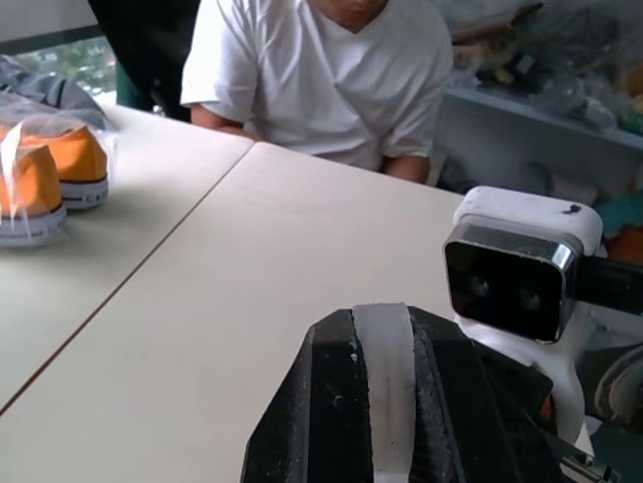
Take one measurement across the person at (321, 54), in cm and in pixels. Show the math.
Actual size ≈ 45.9 cm
Edges: (196, 24), (446, 84)
Size in the image = sqrt((446 - 196)^2 + (84 - 24)^2) = 257 px
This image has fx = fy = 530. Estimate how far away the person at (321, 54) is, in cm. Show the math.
Distance = focal length * actual size / size in the image = 530 * 45.9 / 257 = 94.7 cm
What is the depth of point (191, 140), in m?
0.71
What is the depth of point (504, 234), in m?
0.17
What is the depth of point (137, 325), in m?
0.39
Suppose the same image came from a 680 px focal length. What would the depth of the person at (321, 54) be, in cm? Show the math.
Distance = focal length * actual size / size in the image = 680 * 45.9 / 257 = 121.4 cm
